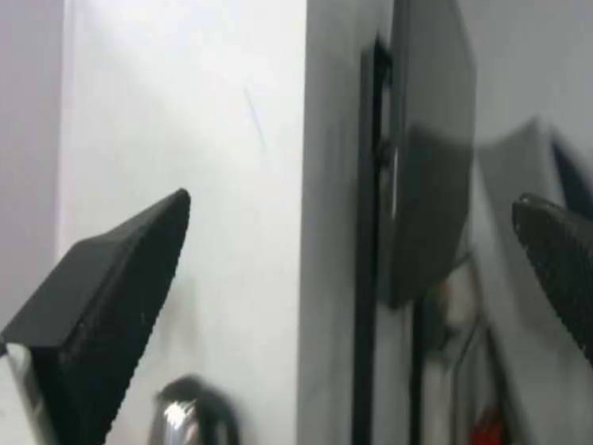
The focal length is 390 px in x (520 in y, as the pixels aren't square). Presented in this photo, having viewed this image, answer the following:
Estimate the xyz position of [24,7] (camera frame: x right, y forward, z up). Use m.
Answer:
(-0.768, 1.116, 0.456)

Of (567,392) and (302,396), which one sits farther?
(567,392)

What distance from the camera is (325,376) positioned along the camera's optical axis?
878mm

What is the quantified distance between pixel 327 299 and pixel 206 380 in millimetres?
316

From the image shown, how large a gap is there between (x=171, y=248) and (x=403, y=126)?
0.591m

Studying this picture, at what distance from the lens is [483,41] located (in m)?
3.019

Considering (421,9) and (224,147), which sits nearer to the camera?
(421,9)

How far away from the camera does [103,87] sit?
109.4 centimetres

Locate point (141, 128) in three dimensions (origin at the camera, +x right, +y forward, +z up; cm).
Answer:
(-39.8, 101.4, 18.2)

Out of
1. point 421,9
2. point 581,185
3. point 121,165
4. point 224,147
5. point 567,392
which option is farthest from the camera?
point 567,392

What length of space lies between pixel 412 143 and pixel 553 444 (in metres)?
2.860

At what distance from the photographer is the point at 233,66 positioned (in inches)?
33.94

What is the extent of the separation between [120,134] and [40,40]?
1.183 feet

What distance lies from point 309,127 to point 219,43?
0.274m

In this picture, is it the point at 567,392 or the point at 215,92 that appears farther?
the point at 567,392

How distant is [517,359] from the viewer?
2.831 m

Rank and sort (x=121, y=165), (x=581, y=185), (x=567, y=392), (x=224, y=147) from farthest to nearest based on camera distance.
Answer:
1. (x=567, y=392)
2. (x=581, y=185)
3. (x=121, y=165)
4. (x=224, y=147)

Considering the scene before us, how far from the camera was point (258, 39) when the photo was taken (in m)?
0.826

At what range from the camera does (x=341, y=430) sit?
37.46 inches

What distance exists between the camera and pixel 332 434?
0.913 meters

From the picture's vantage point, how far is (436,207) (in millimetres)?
901

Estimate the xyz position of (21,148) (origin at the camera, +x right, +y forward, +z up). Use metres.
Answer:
(-0.781, 1.137, 0.159)

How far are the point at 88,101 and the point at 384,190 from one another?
2.822 feet
